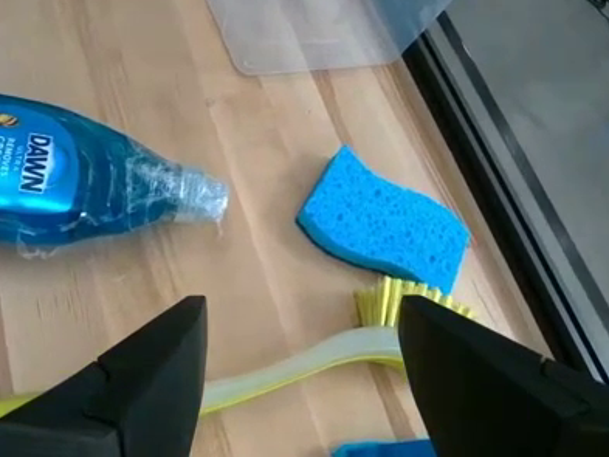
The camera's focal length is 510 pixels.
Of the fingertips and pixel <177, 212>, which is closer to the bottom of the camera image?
The fingertips are closer to the bottom edge than pixel <177, 212>.
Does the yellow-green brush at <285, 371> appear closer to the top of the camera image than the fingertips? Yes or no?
No.
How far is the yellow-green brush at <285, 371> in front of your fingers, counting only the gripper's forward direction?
The yellow-green brush at <285, 371>: 4.5 in.
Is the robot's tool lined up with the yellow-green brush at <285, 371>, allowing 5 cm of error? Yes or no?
no
